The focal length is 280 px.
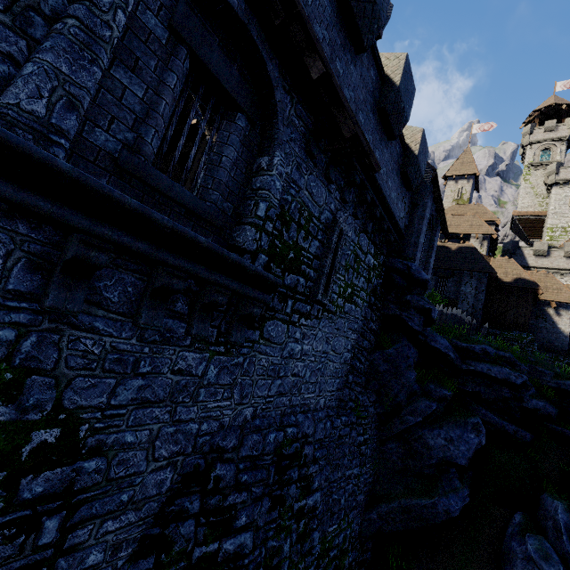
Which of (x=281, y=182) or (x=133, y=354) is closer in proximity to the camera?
(x=133, y=354)

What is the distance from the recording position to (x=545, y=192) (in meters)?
46.0

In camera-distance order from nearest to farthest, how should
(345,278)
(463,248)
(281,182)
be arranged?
1. (281,182)
2. (345,278)
3. (463,248)

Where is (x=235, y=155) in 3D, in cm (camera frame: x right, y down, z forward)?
(-92, -242, 531)

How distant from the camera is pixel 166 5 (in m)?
4.01

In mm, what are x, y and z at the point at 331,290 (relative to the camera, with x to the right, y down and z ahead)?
(1369, 169, 8344)

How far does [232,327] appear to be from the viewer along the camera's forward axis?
509 cm

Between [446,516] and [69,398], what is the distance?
1379cm

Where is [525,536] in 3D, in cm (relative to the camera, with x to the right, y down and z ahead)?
(847, 888, 1006)

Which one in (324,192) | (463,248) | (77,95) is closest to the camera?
(77,95)

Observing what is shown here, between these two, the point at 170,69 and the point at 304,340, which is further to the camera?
the point at 304,340

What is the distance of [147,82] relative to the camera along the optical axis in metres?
3.94

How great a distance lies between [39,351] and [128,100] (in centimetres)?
330

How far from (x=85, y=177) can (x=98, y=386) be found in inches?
98.6

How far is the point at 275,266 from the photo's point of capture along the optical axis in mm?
6109

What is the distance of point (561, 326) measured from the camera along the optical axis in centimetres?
2377

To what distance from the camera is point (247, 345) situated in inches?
225

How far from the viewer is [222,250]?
13.4ft

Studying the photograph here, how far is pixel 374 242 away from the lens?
10.3 meters

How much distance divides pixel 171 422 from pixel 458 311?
64.5ft

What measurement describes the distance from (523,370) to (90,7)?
21019mm

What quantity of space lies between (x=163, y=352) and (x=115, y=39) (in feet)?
12.7
